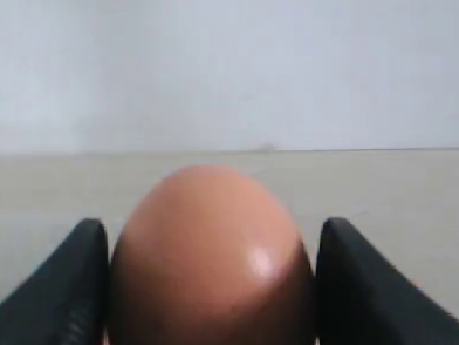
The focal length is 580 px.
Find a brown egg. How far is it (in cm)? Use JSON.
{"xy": [212, 324], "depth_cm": 9.3}
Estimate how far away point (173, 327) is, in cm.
9.4
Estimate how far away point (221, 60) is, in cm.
53.1
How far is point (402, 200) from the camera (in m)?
0.503
